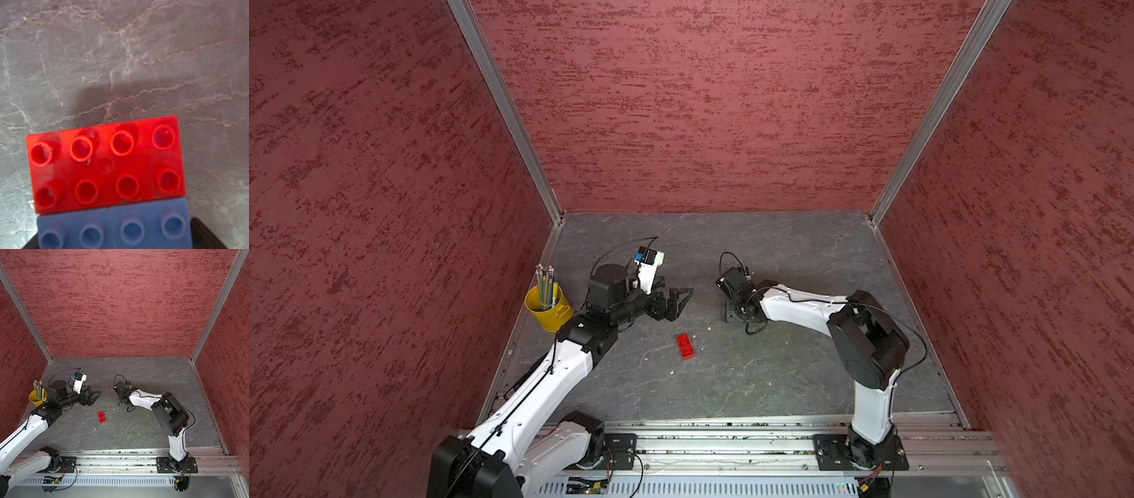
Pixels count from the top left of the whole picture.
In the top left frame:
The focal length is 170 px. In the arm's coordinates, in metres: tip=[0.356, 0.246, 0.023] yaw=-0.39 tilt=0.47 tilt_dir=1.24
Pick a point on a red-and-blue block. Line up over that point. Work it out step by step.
Red-and-blue block: pixel (105, 164)
Spot straight below the gripper: (125, 229)
Offset right in the picture ≈ -0.007 m
Offset up in the picture ≈ 0.039 m
Picture right, in the arm's axes = (cos(yaw), sin(yaw)) = (cos(-0.39), sin(-0.39)) = (0.925, -0.380)
Picture up, in the arm's axes = (-sin(yaw), cos(yaw)) = (0.380, 0.925)
Move = offset right · picture right + offset up · picture up = -0.007 · (0.925, -0.380) + 0.039 · (0.380, 0.925) = (0.008, 0.039) m
New position = tip + move = (0.356, 0.246) + (0.008, 0.039) = (0.364, 0.285) m
Distance to move = √(0.008² + 0.039²) = 0.040 m
Lined up before moving (within 0.02 m)? 0.040 ≥ 0.02, so no
